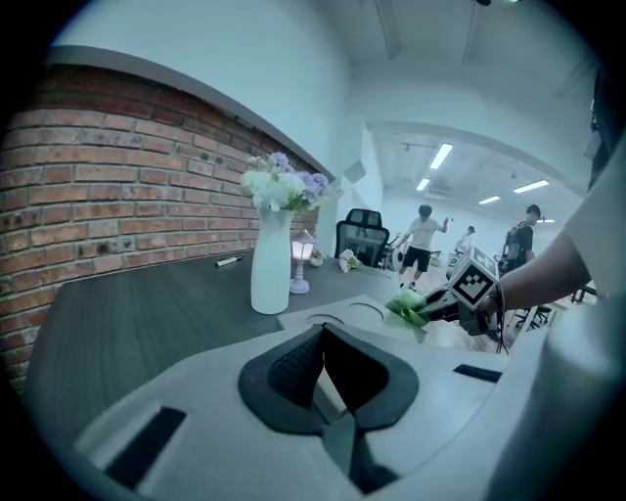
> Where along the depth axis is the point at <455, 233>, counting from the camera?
401.5 centimeters
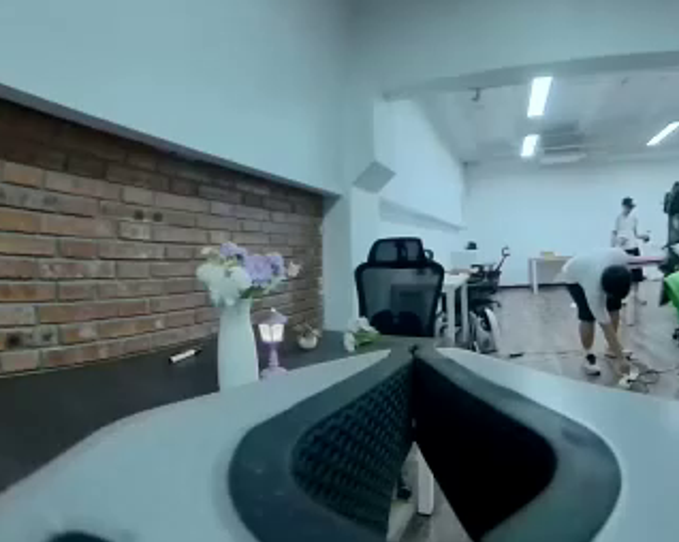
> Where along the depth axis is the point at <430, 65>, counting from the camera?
164.1 centimeters
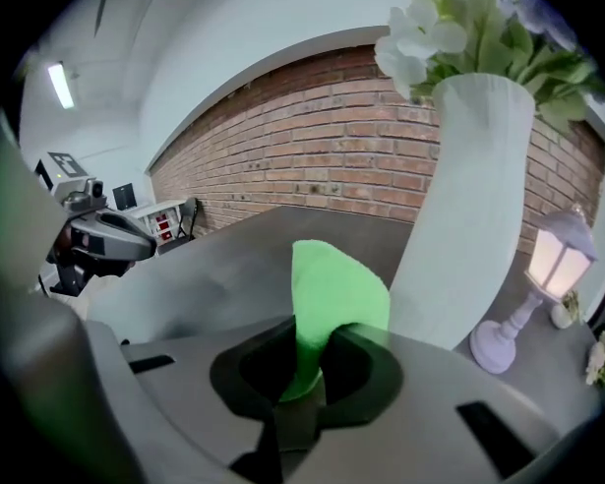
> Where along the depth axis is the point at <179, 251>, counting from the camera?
34.6 centimeters
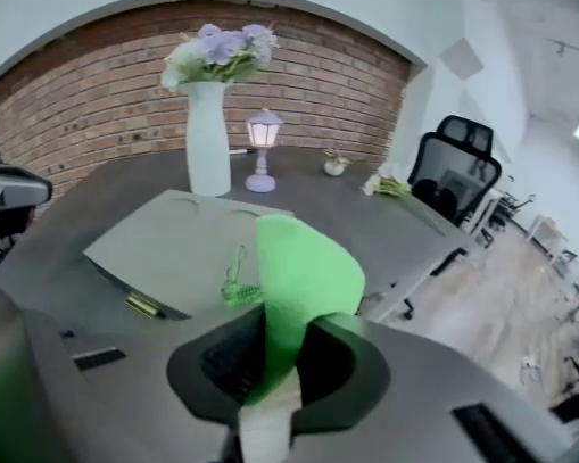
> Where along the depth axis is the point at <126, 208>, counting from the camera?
29.2 centimeters
